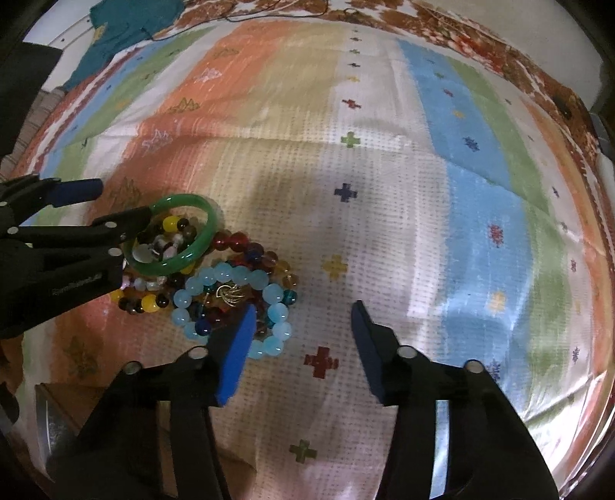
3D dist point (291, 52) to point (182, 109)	17.6 cm
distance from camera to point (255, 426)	11.1 cm
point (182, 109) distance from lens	20.2 cm
